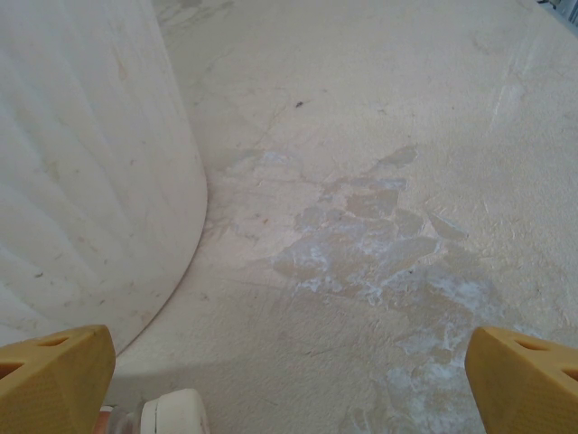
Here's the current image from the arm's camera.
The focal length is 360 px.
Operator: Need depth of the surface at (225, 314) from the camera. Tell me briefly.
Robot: The surface at (225, 314) lies at roughly 6.7 inches from the camera.
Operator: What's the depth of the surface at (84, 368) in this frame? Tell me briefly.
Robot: The surface at (84, 368) has a depth from the camera of 3.3 inches.
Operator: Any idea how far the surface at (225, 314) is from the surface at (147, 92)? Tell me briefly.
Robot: The surface at (225, 314) and the surface at (147, 92) sit about 4.0 inches from each other.
